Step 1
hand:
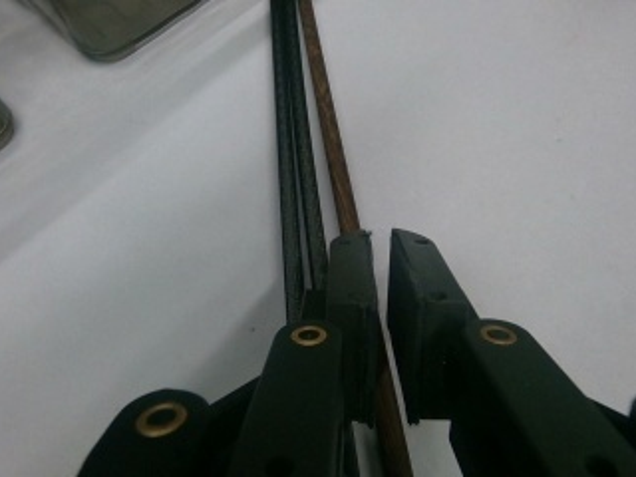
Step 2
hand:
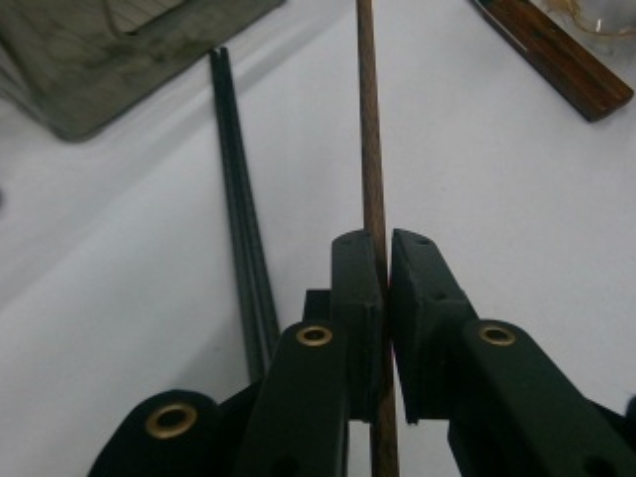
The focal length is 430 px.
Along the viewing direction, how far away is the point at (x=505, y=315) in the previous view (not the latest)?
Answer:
About 12.1 cm.
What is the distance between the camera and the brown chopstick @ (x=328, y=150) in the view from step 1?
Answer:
I'd estimate 14.0 cm.
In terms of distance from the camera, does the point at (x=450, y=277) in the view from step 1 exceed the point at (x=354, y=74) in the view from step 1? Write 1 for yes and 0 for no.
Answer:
0
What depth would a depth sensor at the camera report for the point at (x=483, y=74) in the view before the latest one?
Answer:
Somewhere near 15.5 cm.
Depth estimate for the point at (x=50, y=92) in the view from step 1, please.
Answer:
It's about 14.9 cm away.
